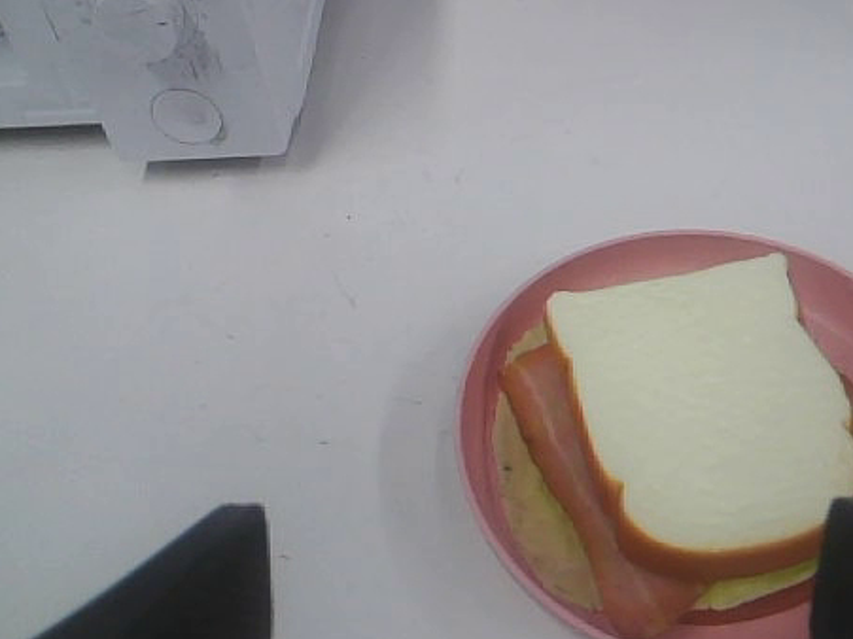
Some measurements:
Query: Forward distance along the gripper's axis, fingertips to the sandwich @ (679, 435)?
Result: 21.5 centimetres
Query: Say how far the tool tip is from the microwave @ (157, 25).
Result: 40.2 centimetres
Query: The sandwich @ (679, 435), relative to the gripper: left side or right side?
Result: right
